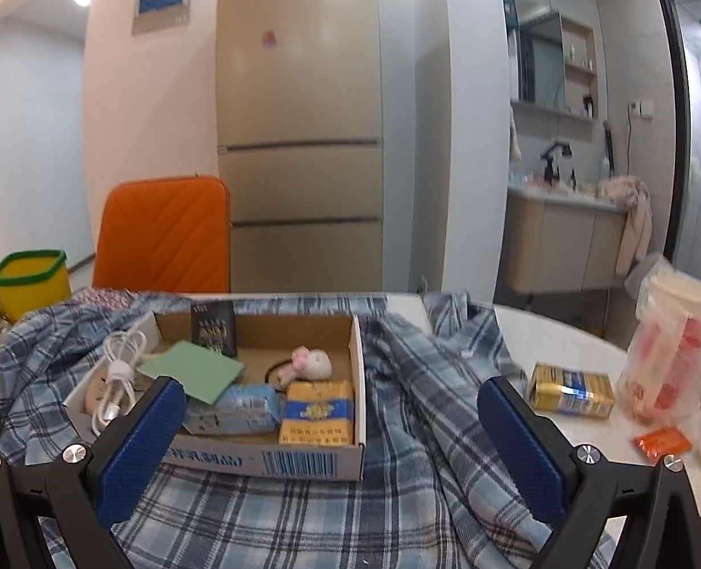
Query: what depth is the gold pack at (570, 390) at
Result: 26.7 centimetres
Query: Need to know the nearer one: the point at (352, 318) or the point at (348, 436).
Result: The point at (348, 436)
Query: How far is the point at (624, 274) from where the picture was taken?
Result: 133.3 centimetres
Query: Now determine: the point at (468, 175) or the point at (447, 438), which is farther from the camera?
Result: The point at (468, 175)
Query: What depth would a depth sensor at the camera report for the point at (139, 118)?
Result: 131.5 centimetres
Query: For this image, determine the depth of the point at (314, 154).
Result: 101.3 centimetres
